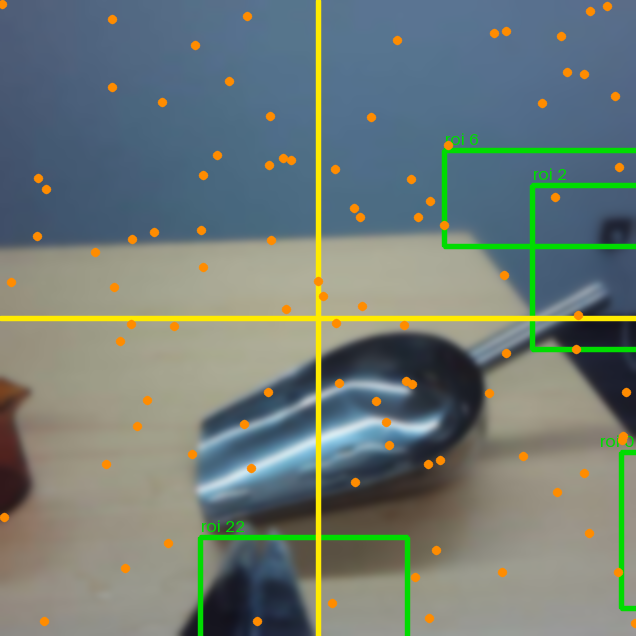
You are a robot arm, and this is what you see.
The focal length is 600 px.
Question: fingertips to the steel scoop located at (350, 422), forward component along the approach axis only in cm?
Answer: ~20.9 cm

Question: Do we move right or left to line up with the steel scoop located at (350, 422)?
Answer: Right

